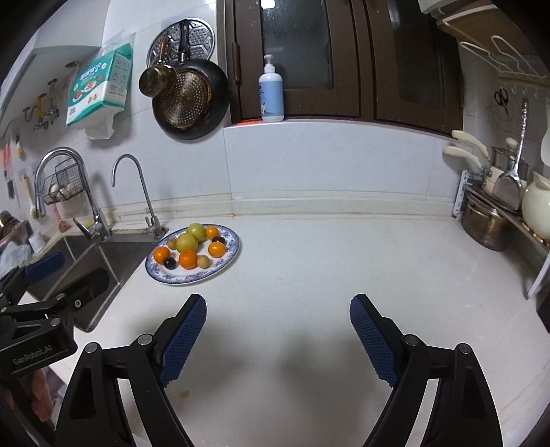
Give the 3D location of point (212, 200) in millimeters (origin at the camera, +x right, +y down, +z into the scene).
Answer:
(-189, -105, 587)

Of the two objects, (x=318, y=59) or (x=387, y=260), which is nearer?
(x=387, y=260)

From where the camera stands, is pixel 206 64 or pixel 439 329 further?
pixel 206 64

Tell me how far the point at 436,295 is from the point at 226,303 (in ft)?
1.21

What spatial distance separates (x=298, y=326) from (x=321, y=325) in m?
0.03

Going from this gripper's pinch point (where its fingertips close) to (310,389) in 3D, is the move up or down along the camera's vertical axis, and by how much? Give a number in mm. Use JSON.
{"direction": "down", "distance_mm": 141}

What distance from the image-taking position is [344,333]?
0.863 ft

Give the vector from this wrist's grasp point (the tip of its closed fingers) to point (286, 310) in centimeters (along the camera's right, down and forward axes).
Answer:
(1.1, 7.5, 17.7)

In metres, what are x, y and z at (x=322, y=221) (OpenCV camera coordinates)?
(0.114, -0.040, 0.539)

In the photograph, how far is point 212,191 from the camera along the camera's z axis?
577mm

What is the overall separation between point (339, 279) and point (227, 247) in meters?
0.24

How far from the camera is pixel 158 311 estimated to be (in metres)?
0.30

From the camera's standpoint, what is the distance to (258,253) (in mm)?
436

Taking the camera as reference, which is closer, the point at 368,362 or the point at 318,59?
the point at 368,362

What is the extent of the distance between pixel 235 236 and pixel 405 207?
0.48 m

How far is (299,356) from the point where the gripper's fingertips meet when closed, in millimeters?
162

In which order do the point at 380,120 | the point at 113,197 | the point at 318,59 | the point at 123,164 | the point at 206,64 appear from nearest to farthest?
the point at 206,64 → the point at 318,59 → the point at 380,120 → the point at 123,164 → the point at 113,197

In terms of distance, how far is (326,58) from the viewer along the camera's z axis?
16.41 inches

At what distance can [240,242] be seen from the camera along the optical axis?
1.558ft

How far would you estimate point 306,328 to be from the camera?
0.28 meters

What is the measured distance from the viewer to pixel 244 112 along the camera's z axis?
0.51 meters

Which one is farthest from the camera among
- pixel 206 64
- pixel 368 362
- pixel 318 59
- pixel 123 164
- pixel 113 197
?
pixel 113 197

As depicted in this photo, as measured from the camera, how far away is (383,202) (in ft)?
1.77

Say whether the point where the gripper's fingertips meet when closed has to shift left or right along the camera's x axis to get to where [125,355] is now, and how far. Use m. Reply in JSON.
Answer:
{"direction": "left", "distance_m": 0.060}

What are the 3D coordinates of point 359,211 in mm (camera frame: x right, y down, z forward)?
(226, -69, 558)

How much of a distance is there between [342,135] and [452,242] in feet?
1.32

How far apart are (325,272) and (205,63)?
21.51 inches
